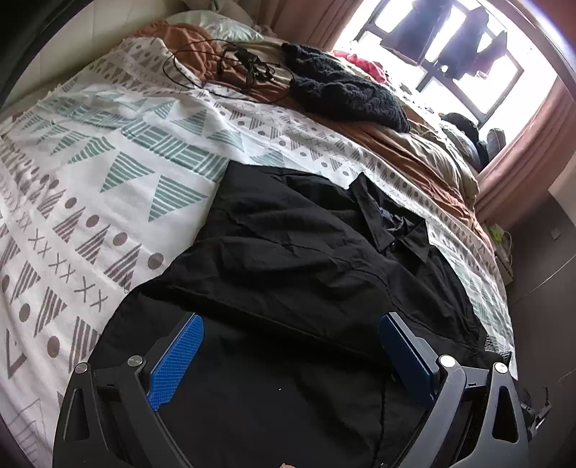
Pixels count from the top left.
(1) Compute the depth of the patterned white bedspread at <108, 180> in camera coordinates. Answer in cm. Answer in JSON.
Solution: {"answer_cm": 18.1}
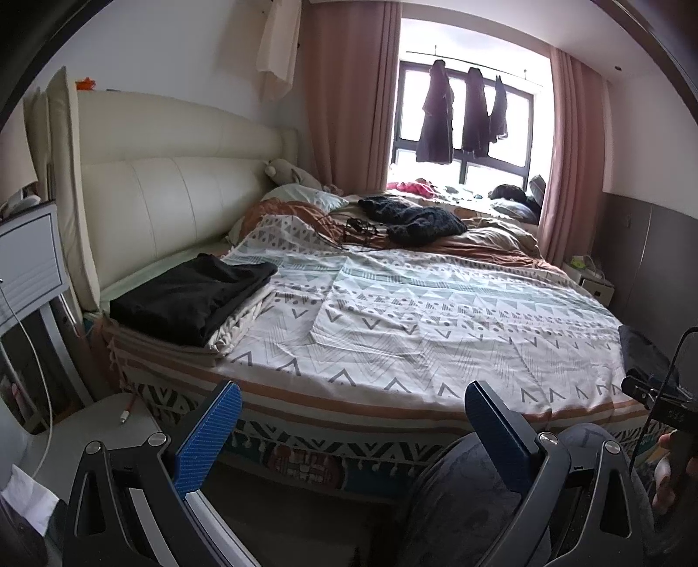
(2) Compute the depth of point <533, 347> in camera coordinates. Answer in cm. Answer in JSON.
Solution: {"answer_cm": 51.1}
